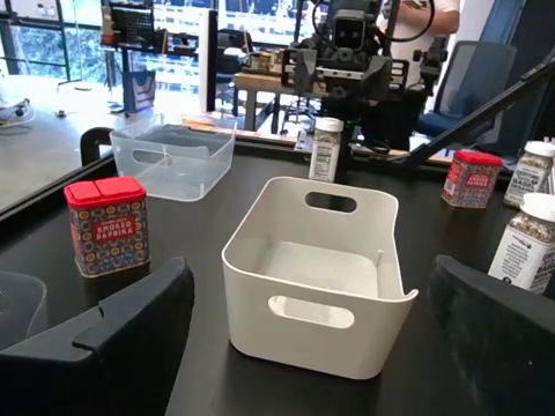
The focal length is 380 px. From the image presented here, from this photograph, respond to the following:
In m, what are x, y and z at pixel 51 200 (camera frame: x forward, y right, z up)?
(0.527, -0.321, 0.011)

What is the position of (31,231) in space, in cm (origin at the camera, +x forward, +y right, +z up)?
(46.5, -30.9, -3.0)

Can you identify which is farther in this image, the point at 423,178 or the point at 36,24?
the point at 36,24

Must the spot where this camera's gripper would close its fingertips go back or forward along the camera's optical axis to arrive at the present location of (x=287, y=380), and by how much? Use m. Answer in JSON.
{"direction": "forward", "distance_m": 0.194}

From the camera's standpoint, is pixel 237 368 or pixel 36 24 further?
pixel 36 24

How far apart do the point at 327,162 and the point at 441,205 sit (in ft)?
0.725

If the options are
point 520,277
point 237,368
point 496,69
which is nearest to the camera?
point 237,368

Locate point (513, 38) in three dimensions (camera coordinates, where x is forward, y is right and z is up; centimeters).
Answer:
(229.6, 145.6, 104.4)

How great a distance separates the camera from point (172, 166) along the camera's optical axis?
54.6 centimetres

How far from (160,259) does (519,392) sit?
1.336 ft

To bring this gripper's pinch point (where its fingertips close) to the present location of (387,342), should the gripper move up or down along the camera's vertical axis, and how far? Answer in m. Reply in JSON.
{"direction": "down", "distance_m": 0.084}

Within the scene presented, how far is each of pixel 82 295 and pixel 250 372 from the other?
0.189 meters

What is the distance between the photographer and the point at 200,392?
28.5 centimetres

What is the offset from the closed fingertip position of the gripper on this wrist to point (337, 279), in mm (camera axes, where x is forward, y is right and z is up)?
(308, 57, -59)

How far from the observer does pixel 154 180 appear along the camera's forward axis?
1.848ft

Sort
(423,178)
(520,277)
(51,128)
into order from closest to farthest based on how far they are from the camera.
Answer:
(520,277) → (423,178) → (51,128)

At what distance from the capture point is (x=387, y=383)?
0.310 meters

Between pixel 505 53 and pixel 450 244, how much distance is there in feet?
7.050

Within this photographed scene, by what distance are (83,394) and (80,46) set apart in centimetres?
462.2

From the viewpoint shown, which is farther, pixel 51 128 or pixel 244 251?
pixel 51 128

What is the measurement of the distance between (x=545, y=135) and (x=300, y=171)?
18.64 inches

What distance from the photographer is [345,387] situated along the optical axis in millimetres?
303

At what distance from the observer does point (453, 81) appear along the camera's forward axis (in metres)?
2.436

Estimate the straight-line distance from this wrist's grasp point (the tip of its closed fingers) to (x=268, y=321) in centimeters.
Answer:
19.6

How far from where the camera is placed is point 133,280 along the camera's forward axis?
1.302 feet

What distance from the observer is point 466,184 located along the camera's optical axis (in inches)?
25.63

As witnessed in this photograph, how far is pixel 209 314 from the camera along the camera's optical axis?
36.0cm
